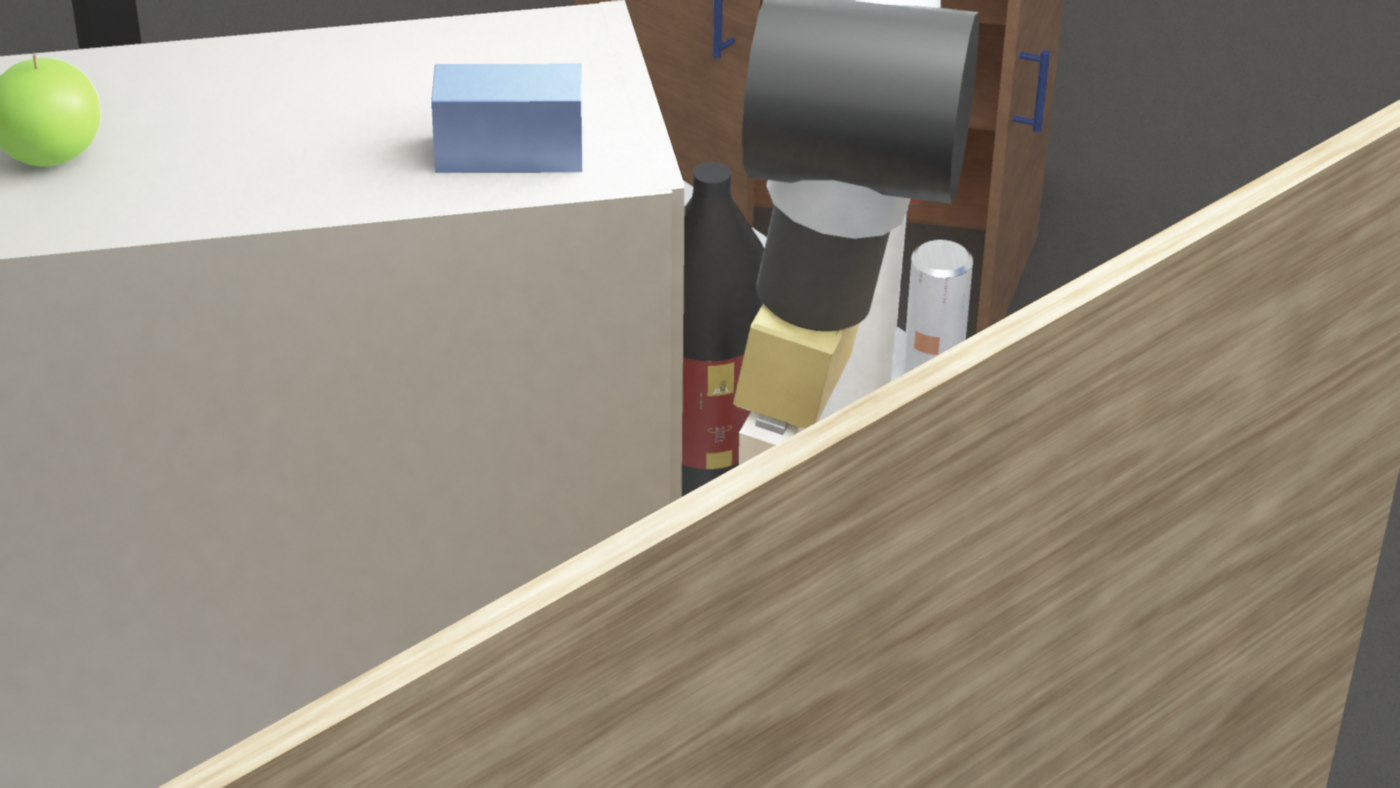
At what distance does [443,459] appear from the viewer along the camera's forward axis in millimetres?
1839

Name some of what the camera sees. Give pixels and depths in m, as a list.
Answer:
- box (507,118): 1.723 m

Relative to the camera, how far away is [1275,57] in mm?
4012

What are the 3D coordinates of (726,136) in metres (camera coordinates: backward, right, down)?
(-3.450, 0.034, -0.327)

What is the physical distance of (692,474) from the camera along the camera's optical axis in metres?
2.286

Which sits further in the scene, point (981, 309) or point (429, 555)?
point (981, 309)

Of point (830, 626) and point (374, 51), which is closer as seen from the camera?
point (830, 626)

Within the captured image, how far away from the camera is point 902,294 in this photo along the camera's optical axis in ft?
11.651

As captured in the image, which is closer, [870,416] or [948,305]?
[870,416]

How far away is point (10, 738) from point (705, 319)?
633mm

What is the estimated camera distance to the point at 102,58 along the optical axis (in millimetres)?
1851

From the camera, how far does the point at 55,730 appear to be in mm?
1929

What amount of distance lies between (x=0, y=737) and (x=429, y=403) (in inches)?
16.21

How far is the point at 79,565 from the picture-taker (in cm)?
183.8

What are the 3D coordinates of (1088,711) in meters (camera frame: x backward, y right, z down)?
(-1.937, 0.277, 0.226)

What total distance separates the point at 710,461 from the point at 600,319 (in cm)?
50.2

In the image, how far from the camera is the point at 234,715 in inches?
76.89

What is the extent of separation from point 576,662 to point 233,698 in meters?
0.532
